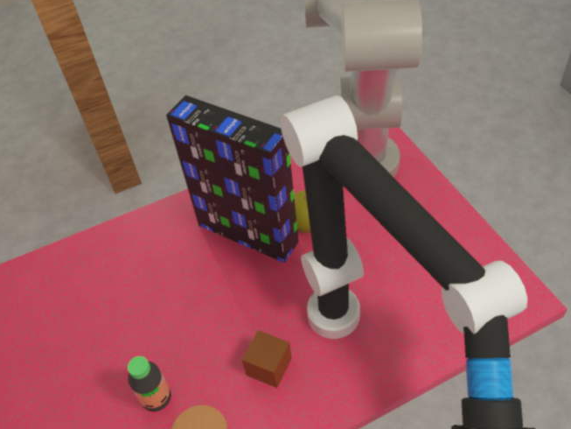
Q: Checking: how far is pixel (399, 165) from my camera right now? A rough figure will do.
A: 1.3 metres.
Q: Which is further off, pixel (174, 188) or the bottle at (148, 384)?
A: Pixel (174, 188).
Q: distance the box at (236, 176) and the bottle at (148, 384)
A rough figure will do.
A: 0.4 metres.
